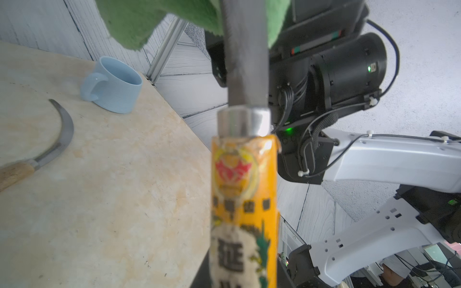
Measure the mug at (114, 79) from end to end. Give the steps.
True size ≈ 11.9 cm
Edge pixels: (102, 107), (122, 61)
Apparent size = sqrt((122 - 102)^2 + (107 - 61)^2) = 50 px
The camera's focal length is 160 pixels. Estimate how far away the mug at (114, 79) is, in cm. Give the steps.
Depth = focal length * true size / apparent size = 160 * 11.9 / 50 = 38.1 cm
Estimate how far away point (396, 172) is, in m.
0.233
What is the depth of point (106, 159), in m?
0.312
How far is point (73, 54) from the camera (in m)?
0.421
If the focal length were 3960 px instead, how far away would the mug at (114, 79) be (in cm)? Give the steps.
Depth = focal length * true size / apparent size = 3960 * 11.9 / 50 = 942.5 cm
